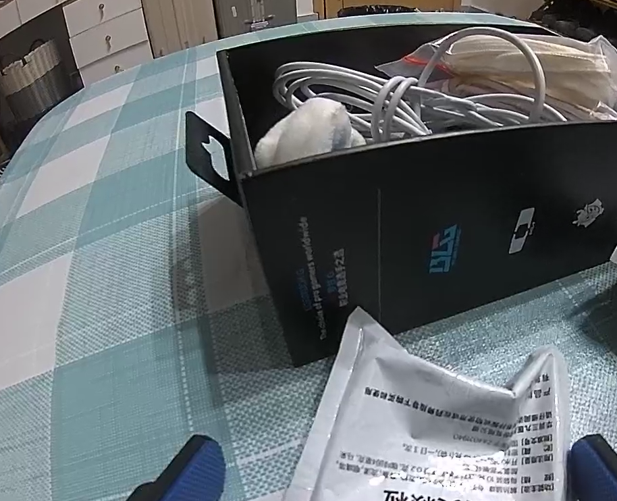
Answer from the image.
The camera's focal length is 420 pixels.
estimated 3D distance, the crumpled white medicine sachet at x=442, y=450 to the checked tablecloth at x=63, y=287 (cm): 18.7
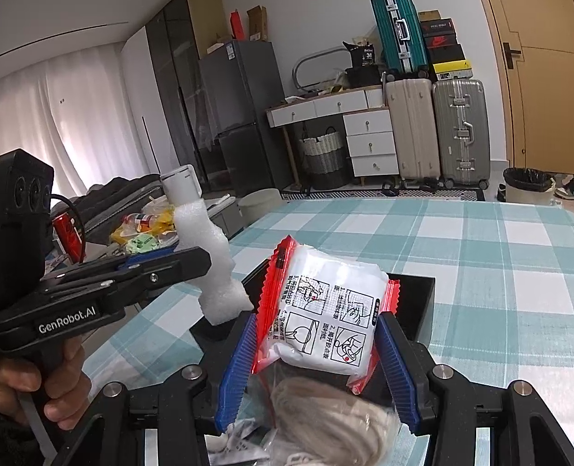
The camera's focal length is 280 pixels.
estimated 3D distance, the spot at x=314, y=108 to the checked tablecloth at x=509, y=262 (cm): 190.3
